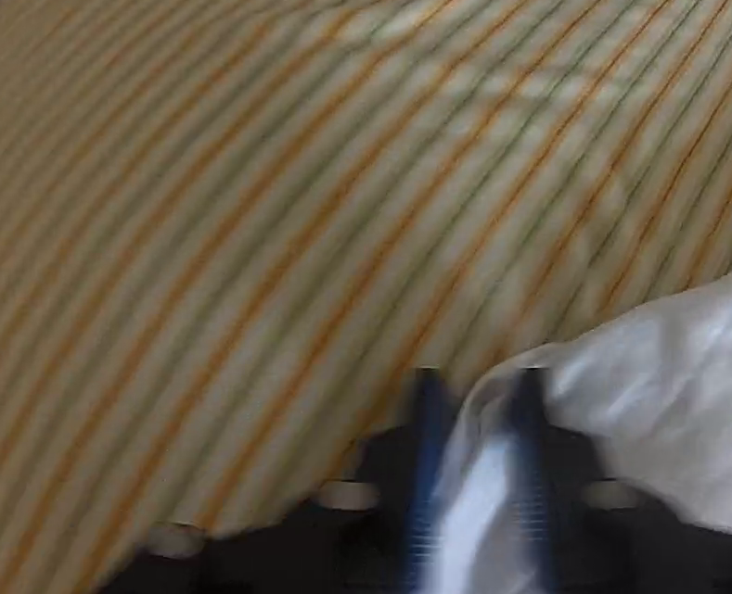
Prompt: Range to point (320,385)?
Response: I'd say 13.1 cm.

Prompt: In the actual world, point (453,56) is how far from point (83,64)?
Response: Somewhere around 11.9 cm.

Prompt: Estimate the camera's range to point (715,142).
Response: Estimated at 14.7 cm.

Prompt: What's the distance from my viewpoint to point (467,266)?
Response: 13.7 cm from the camera.

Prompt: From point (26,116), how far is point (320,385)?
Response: Straight line: 12.8 cm.

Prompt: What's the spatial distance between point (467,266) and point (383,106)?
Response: My estimate is 5.1 cm.

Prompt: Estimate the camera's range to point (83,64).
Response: Maybe 15.9 cm.

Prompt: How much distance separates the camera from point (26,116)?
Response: It's about 15.4 cm away.

